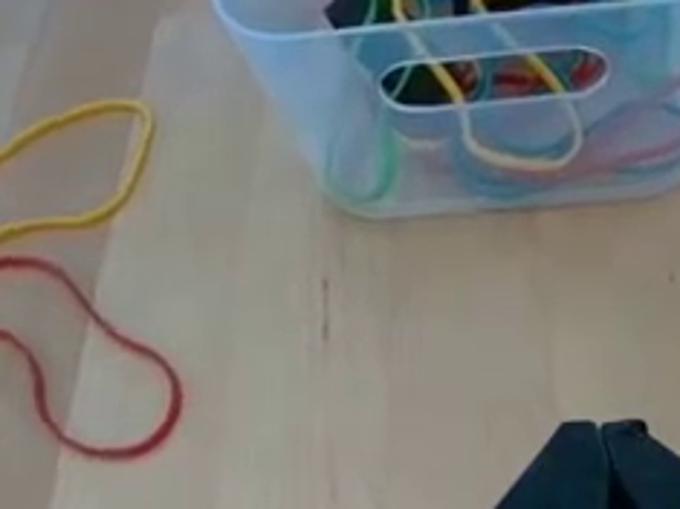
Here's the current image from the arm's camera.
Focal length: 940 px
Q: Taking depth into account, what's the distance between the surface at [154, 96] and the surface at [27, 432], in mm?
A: 132 mm
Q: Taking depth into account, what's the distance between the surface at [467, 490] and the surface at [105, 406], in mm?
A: 108 mm
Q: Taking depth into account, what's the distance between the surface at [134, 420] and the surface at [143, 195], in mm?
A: 84 mm
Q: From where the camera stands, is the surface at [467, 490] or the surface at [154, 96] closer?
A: the surface at [467, 490]
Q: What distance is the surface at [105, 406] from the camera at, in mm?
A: 278 mm
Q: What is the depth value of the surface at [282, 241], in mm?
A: 300 mm
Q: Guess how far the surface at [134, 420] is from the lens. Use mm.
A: 273 mm
